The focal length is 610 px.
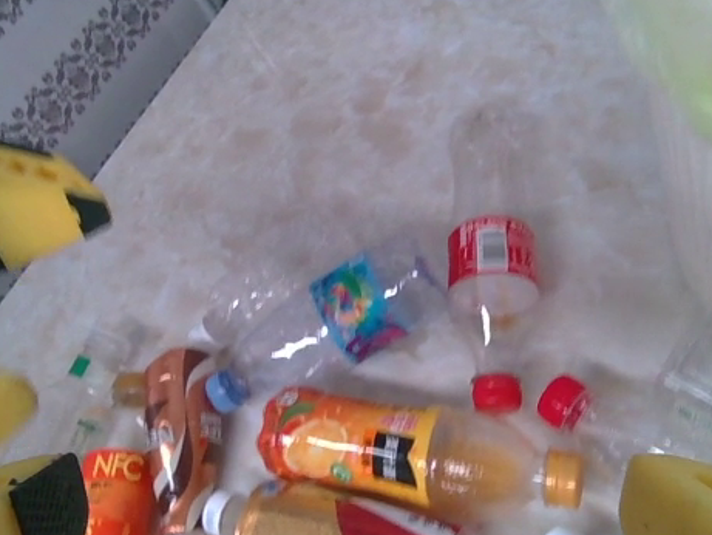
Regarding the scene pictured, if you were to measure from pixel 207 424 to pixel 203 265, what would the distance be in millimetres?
195

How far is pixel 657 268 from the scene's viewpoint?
41.6 cm

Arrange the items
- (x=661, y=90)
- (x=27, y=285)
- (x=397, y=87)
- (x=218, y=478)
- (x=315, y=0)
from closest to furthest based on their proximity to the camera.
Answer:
(x=661, y=90) < (x=218, y=478) < (x=397, y=87) < (x=27, y=285) < (x=315, y=0)

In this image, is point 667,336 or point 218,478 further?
point 218,478

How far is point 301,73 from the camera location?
0.705 metres

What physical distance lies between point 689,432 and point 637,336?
0.245 feet

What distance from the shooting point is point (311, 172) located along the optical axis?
0.611m

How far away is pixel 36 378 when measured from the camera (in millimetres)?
624

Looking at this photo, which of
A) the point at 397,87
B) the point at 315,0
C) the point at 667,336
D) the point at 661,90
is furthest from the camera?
the point at 315,0

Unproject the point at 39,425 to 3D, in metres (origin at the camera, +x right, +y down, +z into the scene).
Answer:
(-0.302, 0.151, 0.574)

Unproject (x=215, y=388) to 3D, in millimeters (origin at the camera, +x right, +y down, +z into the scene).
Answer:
(-108, 93, 466)

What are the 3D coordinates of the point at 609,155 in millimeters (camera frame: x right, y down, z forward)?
(199, -88, 477)

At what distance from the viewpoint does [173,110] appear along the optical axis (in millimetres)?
782

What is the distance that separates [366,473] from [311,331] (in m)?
0.111

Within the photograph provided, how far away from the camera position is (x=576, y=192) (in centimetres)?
47.3

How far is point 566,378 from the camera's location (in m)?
0.362

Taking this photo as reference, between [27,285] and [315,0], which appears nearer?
[27,285]

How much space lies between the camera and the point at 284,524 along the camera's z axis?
0.363 meters

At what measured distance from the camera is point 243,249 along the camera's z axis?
1.951ft

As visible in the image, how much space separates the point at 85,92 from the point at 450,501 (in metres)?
0.724

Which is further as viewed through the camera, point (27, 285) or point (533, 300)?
point (27, 285)

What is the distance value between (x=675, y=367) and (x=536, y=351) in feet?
0.304
